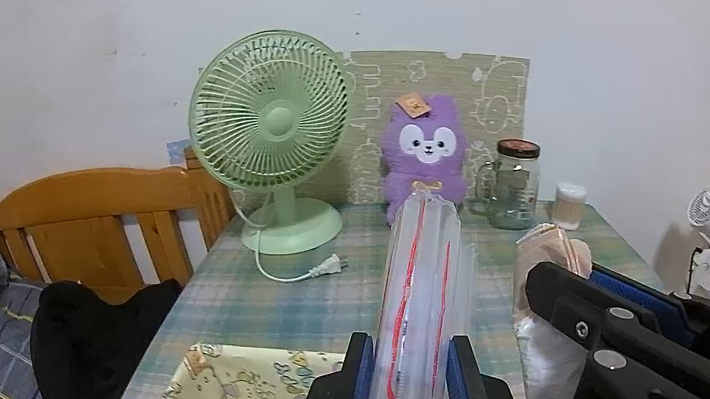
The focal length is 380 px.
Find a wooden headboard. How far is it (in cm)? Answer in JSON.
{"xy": [89, 206], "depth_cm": 62.5}
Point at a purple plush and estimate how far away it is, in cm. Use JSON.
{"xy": [423, 151], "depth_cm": 57.9}
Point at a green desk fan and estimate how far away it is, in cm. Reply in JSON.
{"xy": [270, 101], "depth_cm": 40.9}
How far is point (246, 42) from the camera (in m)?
0.364
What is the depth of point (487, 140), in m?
0.663
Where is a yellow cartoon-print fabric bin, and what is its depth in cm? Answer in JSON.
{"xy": [219, 383], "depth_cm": 26.1}
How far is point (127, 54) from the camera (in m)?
0.504
